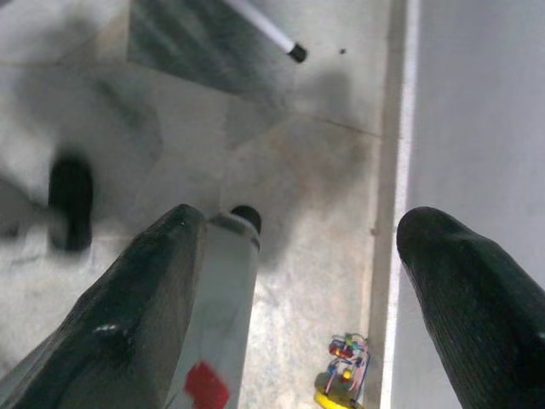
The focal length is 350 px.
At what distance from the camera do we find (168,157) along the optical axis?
63.0cm

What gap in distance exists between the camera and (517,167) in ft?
1.047

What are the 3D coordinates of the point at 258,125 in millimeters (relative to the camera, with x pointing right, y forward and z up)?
(-25, 640, 134)

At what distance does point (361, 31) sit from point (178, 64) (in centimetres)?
34.9

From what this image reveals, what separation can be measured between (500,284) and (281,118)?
60.4 cm

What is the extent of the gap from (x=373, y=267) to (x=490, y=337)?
1.937 ft

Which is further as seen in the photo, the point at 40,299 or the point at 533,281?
the point at 40,299

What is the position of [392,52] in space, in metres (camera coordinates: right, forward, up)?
(0.220, 0.626, 0.265)

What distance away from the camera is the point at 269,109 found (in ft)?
2.105

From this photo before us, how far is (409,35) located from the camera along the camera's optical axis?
1.847 ft

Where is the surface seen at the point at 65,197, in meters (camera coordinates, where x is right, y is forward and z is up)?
(-0.359, 0.597, 0.001)

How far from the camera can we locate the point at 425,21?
515mm

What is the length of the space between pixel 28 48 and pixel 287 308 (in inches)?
25.65

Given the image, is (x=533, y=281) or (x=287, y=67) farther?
(x=287, y=67)

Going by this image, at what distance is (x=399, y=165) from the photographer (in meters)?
0.568

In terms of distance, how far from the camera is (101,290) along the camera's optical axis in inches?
2.41

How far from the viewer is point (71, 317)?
0.196ft

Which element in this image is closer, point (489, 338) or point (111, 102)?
point (489, 338)

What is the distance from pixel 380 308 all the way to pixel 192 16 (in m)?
0.617

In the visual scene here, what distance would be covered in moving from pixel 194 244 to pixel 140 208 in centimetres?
57.7

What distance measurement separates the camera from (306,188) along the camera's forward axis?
0.646 metres
